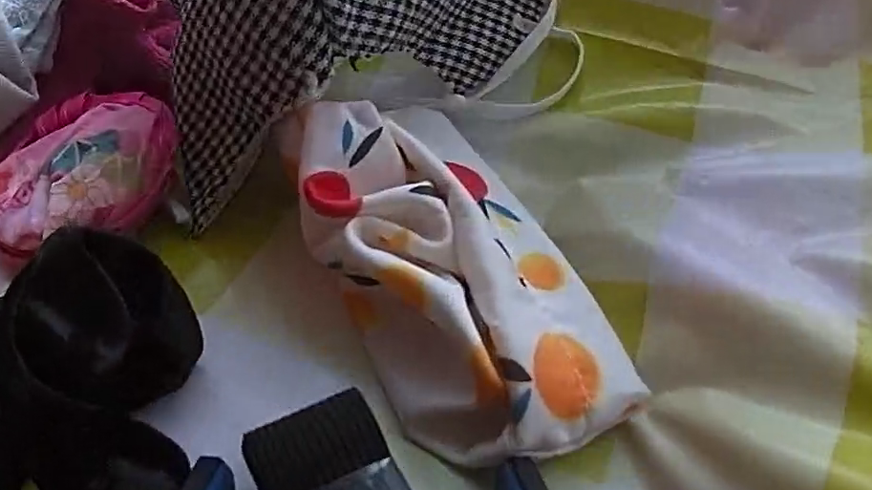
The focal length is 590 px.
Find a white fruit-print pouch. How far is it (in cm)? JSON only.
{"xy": [454, 284], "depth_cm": 12.4}
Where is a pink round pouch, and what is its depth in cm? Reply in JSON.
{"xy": [86, 179], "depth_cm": 15.9}
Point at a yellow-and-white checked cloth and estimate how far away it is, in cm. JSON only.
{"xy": [788, 255], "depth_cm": 11.9}
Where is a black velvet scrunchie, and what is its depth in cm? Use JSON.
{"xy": [53, 417], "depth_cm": 10.5}
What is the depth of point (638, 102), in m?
0.168
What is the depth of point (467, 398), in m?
0.124
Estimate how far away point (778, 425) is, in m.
0.102
